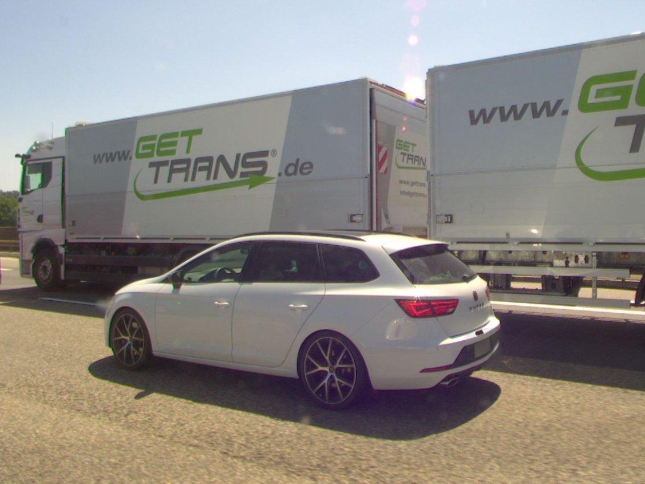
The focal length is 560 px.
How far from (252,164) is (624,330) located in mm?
6518

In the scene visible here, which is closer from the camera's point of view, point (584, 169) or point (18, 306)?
point (584, 169)

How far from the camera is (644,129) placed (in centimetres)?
615

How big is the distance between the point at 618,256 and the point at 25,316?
30.6ft

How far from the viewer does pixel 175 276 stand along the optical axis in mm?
5750

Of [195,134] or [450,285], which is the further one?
[195,134]

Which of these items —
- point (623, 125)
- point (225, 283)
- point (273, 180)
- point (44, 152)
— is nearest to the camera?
point (225, 283)

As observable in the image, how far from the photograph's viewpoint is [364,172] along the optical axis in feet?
28.2

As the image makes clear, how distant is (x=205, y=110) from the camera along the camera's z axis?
10.7 meters

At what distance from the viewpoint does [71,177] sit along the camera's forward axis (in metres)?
13.3

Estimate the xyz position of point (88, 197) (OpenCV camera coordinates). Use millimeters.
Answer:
(-5100, -956, 13058)

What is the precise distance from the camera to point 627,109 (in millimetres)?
6278

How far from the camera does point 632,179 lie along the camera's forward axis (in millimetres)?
6272

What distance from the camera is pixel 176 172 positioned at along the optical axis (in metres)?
11.3

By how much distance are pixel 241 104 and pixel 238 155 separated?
0.87 meters

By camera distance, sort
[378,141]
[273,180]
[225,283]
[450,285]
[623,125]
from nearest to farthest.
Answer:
1. [450,285]
2. [225,283]
3. [623,125]
4. [378,141]
5. [273,180]

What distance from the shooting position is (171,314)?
582 centimetres

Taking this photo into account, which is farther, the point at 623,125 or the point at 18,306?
the point at 18,306

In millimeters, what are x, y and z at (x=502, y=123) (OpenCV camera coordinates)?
(2413, -1524, 7250)

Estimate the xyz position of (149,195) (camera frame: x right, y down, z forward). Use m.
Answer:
(-3.45, -0.92, 11.84)

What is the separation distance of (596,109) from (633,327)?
3.27 m

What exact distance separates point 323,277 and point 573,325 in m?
4.96

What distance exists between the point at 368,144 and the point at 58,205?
8.60 m
